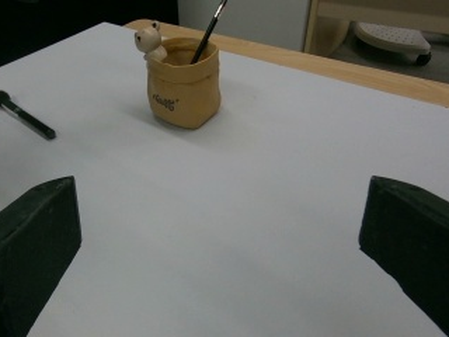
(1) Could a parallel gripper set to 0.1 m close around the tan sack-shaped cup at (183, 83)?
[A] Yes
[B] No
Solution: A
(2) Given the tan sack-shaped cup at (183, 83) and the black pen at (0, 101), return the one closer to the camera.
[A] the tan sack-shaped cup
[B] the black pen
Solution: A
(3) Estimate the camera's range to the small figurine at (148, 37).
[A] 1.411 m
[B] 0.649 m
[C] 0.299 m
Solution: C
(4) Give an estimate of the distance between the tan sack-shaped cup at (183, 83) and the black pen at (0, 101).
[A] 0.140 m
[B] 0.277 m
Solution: B
